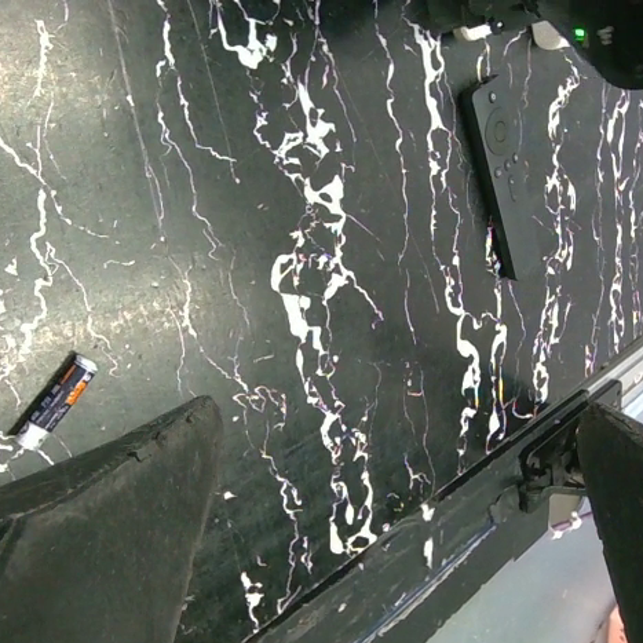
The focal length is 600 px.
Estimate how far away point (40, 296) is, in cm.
23.7
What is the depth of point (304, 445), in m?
0.356
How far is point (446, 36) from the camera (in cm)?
37.9
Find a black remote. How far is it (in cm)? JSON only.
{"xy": [489, 99], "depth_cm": 40.1}
